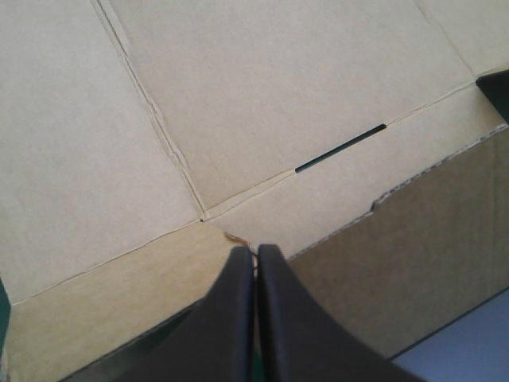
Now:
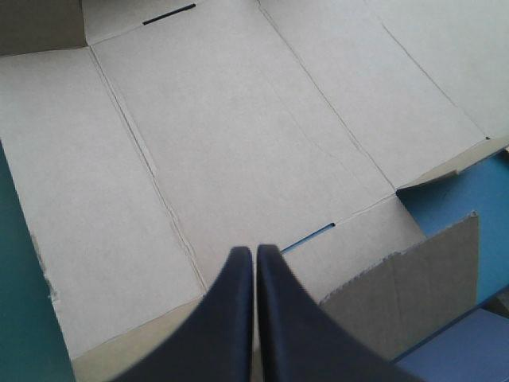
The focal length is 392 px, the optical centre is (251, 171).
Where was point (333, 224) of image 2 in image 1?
[384, 126]
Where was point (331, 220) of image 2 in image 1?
[381, 119]
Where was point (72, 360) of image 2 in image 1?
[13, 306]
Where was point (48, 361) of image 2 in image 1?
out of view
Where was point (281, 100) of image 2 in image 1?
out of view
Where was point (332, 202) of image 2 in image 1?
[384, 94]
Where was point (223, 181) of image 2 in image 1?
[227, 66]
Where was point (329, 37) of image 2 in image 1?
out of view
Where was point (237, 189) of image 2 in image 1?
[247, 76]
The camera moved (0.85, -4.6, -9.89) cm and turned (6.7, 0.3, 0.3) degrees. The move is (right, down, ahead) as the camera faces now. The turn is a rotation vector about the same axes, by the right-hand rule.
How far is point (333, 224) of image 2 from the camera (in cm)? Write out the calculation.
Same point in image 1: (384, 126)
Lens distortion: small
Corrected for the turn = (384, 126) rotated by (-6.7, -0.3, -0.3) degrees = (381, 171)
Disparity in y = 171 - 224 = -53 px
Pixels from centre = 171 - 171 = 0 px
Depth = (focal length × move down - pixels from centre × move ahead) / disparity = (392 × (-4.6) - 0 × (-9.89)) / (-53) = (-1803.2 - 0) / (-53) = -1803.2 / (-53) = 34.0 cm
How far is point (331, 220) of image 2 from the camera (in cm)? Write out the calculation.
Same point in image 1: (381, 119)
Lens distortion: small
Corrected for the turn = (381, 119) rotated by (-6.7, -0.3, -0.3) degrees = (377, 165)
Disparity in y = 165 - 220 = -55 px
Pixels from centre = 165 - 171 = -6 px
Depth = (focal length × move down - pixels from centre × move ahead) / disparity = (392 × (-4.6) - (-6) × (-9.89)) / (-55) = (-1803.2 - 59.34) / (-55) = -1862.54 / (-55) = 33.9 cm
